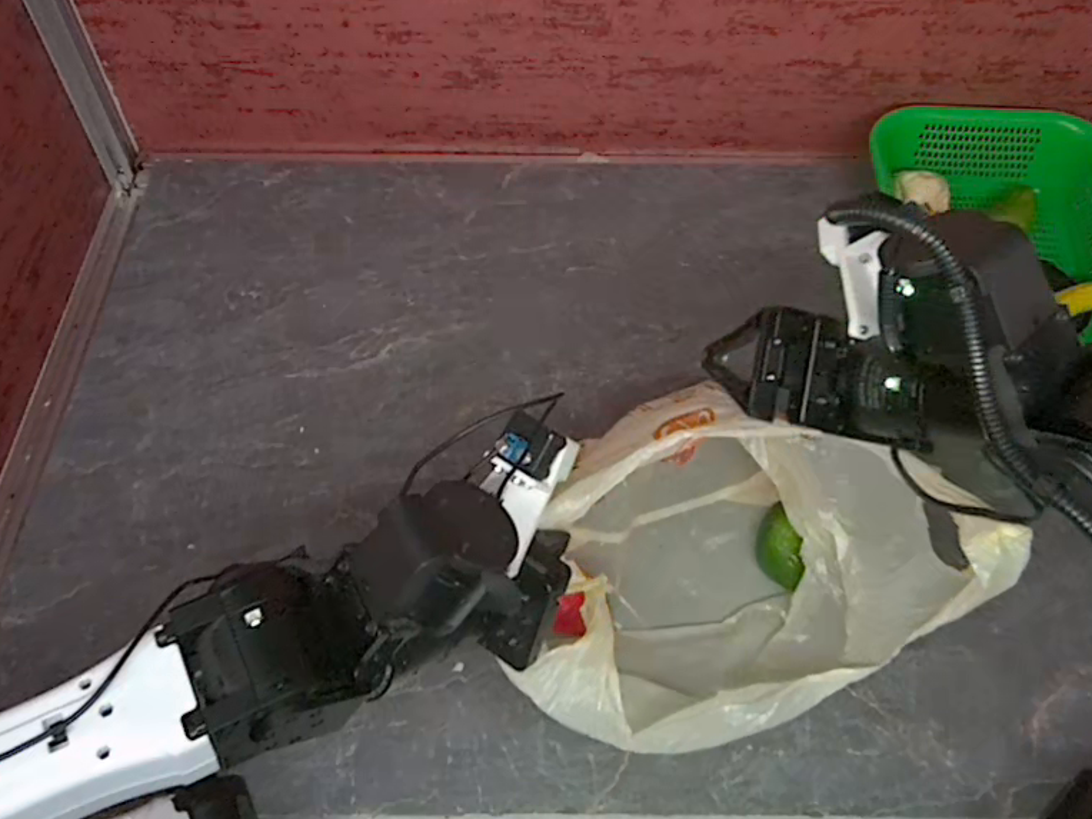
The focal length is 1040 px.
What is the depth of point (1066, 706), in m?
0.853
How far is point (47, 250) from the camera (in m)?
1.113
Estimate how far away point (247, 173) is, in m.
1.231
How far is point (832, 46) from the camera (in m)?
1.142
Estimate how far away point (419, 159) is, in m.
1.243
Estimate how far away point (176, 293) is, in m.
1.113
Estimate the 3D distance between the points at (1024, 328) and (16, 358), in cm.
95.9
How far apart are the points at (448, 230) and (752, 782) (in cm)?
64.2
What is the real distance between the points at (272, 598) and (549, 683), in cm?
22.2
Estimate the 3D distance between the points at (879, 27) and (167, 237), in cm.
82.3
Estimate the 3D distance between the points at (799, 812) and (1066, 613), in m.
0.298
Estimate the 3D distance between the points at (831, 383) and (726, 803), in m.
0.409
